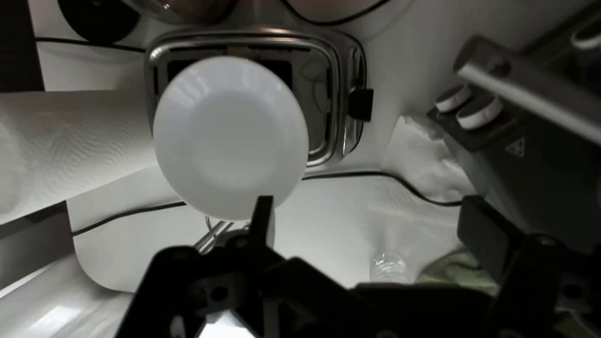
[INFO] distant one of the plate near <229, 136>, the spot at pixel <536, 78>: plate near <229, 136>
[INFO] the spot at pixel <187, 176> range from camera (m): 0.393
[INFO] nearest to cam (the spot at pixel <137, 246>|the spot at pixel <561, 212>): spot at pixel <561, 212>
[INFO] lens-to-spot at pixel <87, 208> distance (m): 0.679
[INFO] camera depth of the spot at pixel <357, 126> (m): 0.502
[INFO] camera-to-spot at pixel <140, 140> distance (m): 0.497
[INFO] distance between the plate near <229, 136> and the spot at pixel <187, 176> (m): 0.070
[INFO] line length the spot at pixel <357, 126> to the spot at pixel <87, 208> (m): 0.552
